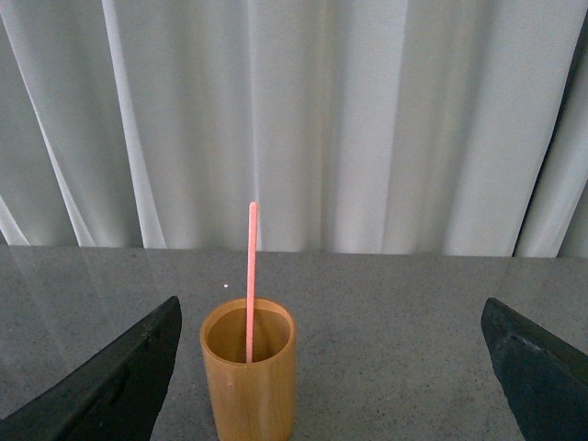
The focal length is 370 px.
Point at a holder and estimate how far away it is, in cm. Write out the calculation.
Position in the image: (250, 387)
Opposite edges: (206, 369), (294, 369)
Apparent size = 294 − 206 = 88 px
Real size ≈ 7.4 cm
Distance = focal length × real size / apparent size = 370 × 7.4 / 88 = 31.1 cm
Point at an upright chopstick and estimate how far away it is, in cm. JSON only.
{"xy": [253, 266], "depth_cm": 33.6}
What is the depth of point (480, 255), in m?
0.634
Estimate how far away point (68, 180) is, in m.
0.581
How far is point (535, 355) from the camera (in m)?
0.079
